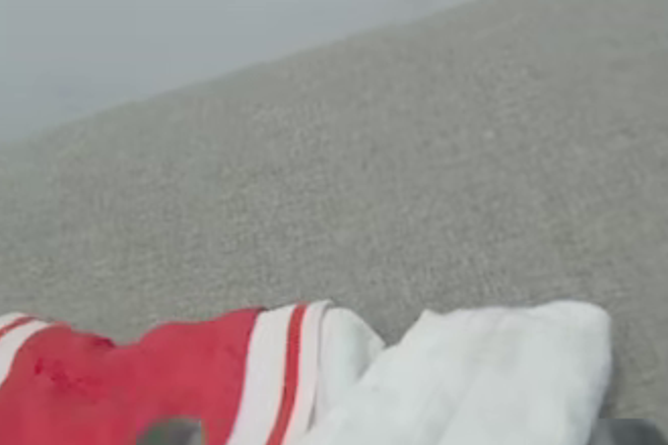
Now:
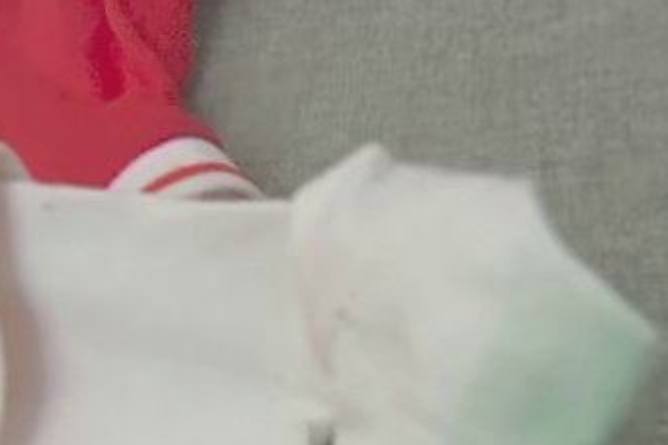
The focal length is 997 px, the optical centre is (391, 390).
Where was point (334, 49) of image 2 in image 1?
out of view
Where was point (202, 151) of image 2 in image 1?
out of view
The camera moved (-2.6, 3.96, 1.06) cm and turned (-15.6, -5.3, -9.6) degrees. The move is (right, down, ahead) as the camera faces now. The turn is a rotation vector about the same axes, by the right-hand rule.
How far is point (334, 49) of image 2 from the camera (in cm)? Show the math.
In image 1: out of view, so can't triangulate
Depth ≈ 19.6 cm
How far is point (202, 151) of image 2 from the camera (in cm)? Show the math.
In image 1: out of view, so can't triangulate
Depth ≈ 17.8 cm
